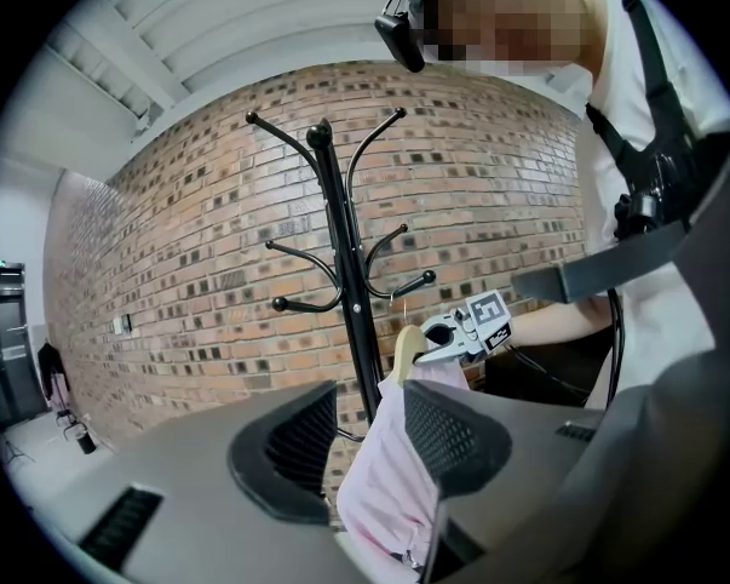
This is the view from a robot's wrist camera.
distance camera the surface at column 272, row 233
Roughly is fine.
563 millimeters
Can you tell how far the surface at column 251, row 376 is from the camera? Roughly is fine.
562 millimeters
distance camera the surface at column 464, row 291
Roughly is fine.
613 millimeters
Give me the range from the camera to the surface at column 249, row 136. Roughly is fine.
557 millimeters
At what distance from the camera does the surface at column 373, row 388 appear? Roughly is fine.
383 millimeters
